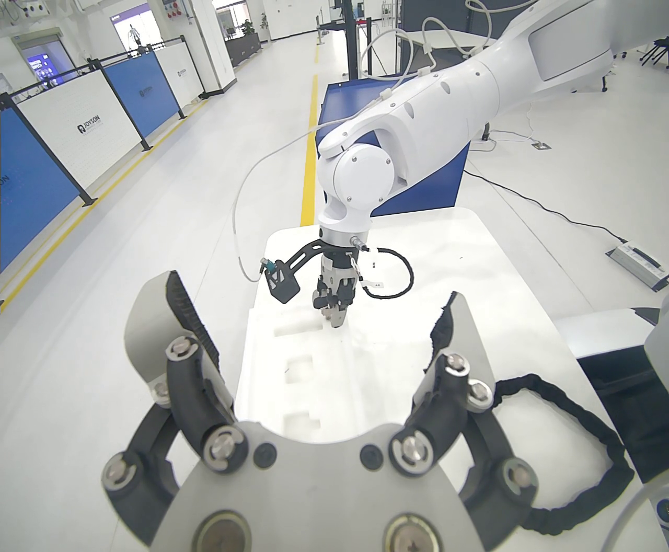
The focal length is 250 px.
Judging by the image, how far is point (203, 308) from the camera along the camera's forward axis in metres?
1.419

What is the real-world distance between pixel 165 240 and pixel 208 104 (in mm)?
4300

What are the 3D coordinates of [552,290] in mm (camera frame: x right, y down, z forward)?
(1116, 47, 1147)

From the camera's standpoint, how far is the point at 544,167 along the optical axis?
5.880 ft

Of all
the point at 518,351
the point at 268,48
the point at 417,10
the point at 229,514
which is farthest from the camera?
the point at 268,48

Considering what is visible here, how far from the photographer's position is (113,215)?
2394 mm

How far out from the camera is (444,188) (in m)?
0.731

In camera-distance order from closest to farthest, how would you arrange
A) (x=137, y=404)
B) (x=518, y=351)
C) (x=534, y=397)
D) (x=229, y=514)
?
(x=229, y=514) → (x=534, y=397) → (x=518, y=351) → (x=137, y=404)

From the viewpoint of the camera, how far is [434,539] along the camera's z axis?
0.147 ft

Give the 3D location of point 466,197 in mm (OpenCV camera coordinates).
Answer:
(1019, -575, 1707)

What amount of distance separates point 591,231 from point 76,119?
475.4 centimetres

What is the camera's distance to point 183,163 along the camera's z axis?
2.955 meters

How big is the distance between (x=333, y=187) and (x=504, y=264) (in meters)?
0.475

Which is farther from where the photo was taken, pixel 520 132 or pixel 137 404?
pixel 520 132

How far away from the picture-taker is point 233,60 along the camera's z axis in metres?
5.609

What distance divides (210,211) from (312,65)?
4.921 meters

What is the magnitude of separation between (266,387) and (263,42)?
26.916 ft

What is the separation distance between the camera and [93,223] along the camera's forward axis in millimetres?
2375

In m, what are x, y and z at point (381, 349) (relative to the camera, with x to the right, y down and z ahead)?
(0.115, 0.131, 0.471)

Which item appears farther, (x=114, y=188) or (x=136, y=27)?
(x=136, y=27)

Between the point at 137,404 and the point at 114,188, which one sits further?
the point at 114,188

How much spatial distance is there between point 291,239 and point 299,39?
750.1cm

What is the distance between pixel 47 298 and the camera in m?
1.737
